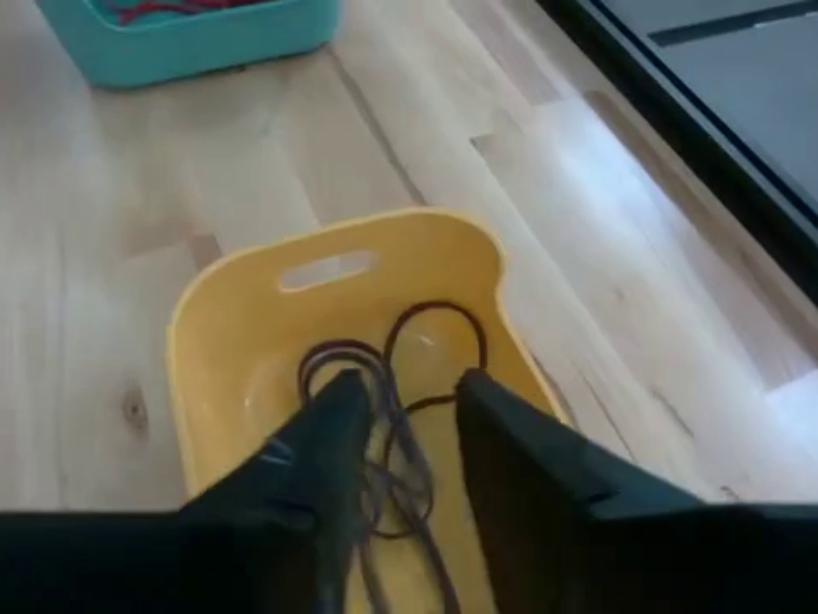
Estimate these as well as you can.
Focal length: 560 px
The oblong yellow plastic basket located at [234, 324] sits 0.085 m from the gripper's fingertips.
